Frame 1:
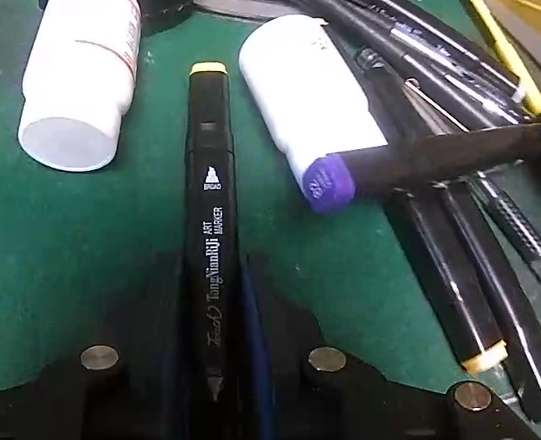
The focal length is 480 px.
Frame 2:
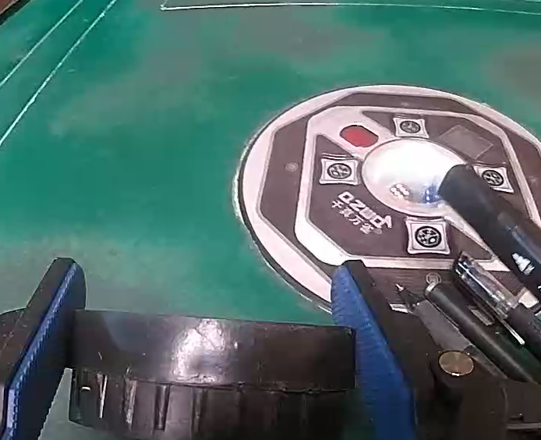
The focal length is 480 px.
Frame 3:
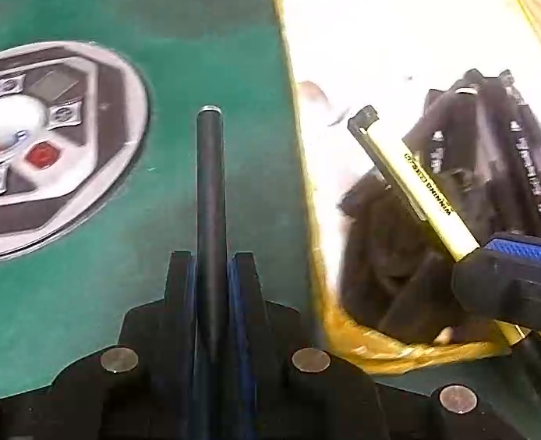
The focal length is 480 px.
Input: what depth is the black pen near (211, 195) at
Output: It's 139 mm away.
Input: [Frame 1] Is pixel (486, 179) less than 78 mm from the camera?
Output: no
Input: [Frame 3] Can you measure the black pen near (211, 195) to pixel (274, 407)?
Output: ~74 mm
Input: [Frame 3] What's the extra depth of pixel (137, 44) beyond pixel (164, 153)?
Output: 62 mm, approximately.
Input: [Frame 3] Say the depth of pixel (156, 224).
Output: Around 231 mm.
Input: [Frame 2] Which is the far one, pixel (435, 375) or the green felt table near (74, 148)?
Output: The green felt table near (74, 148) lies farther out.
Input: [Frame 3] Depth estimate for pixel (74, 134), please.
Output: 263 mm.
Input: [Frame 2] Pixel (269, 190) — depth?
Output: Somewhere near 249 mm.
